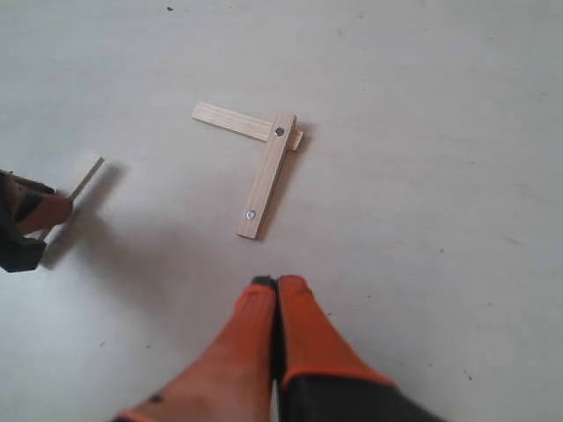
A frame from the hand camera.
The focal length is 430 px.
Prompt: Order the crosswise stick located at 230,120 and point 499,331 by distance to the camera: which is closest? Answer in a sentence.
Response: Between the crosswise stick located at 230,120 and point 499,331, the one closer to the camera is point 499,331.

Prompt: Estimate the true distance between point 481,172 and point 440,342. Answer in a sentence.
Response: distance from point 481,172 to point 440,342 is roughly 4.9 inches

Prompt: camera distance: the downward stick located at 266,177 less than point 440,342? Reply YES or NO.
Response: NO

